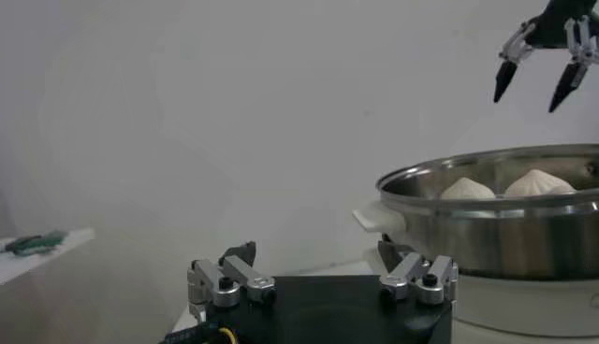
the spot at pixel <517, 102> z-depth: 69.0 centimeters
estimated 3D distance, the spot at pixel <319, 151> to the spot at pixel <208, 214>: 28.3 centimeters
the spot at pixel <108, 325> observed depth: 70.2 centimeters
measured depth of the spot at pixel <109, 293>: 69.3 centimeters
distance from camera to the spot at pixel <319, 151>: 68.0 centimeters
